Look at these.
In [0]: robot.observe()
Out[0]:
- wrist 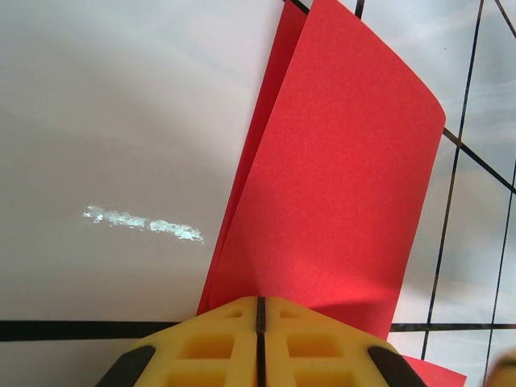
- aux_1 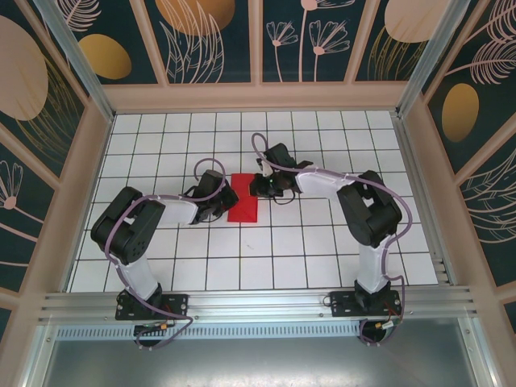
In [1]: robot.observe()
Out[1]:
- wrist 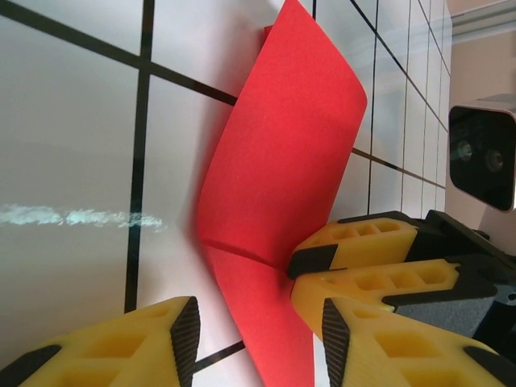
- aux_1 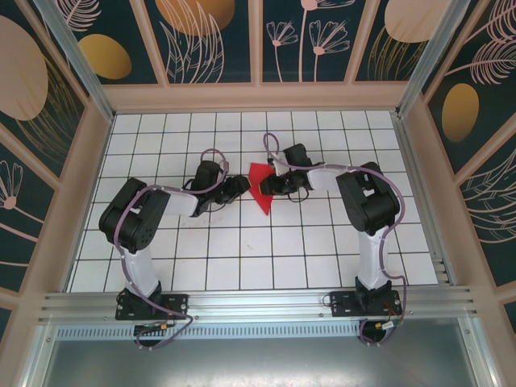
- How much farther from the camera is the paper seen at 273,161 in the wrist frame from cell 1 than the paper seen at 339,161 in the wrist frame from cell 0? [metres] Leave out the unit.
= 0.025
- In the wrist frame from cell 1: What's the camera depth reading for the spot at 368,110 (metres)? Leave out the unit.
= 0.243
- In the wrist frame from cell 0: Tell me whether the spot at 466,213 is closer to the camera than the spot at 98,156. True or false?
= false
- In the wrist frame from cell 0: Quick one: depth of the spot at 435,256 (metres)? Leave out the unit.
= 0.165
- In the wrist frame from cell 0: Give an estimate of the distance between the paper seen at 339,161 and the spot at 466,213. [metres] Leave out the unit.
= 0.120
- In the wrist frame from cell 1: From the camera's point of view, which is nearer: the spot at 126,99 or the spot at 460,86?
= spot at 126,99
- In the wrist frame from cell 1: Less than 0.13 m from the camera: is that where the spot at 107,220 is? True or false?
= true
